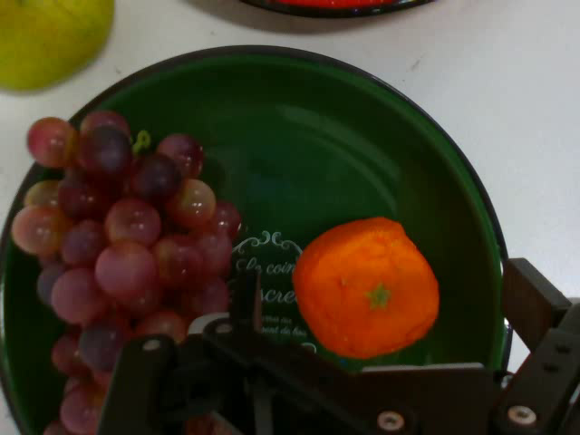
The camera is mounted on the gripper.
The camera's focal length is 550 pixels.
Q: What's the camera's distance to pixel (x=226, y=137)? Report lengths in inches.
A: 10.3
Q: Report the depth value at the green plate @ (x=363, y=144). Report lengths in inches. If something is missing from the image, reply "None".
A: 10.2
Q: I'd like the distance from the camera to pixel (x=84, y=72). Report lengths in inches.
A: 10.7
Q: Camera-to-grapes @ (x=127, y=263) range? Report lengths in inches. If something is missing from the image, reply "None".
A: 7.9
